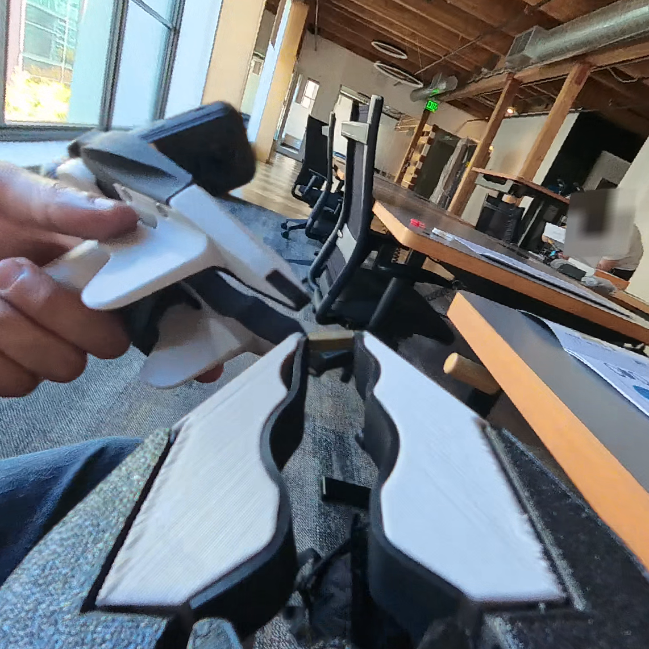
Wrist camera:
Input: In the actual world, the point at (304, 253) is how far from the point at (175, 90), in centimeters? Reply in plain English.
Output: That's roughly 192.3cm.
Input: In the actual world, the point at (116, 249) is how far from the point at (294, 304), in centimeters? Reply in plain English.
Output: That's roughly 7.8cm.
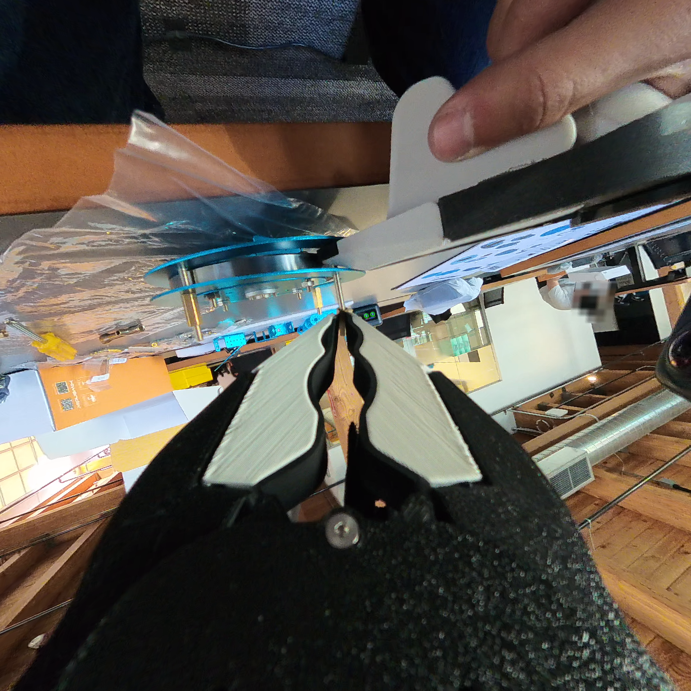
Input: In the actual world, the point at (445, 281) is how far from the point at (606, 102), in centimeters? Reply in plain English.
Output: That's roughly 60.1cm.
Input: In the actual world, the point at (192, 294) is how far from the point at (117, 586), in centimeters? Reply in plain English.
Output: That's roughly 11.5cm.
